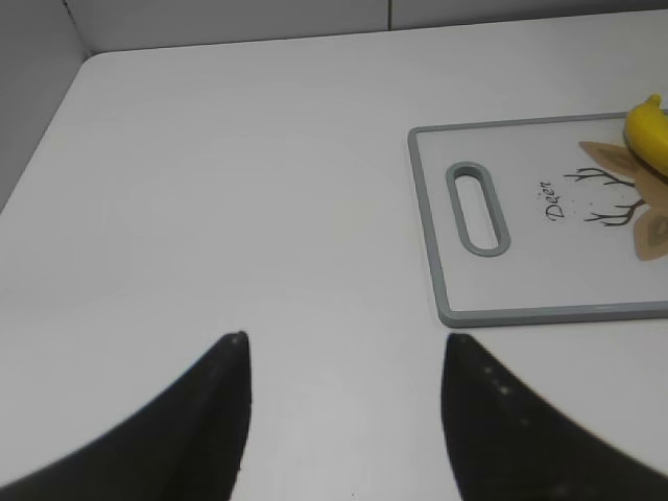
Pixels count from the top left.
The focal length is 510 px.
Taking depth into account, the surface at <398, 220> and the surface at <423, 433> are 0.177 metres apart.
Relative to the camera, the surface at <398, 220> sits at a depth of 0.437 metres.
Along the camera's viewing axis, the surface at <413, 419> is 0.328 metres out.
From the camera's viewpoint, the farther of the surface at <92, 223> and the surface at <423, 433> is the surface at <92, 223>.
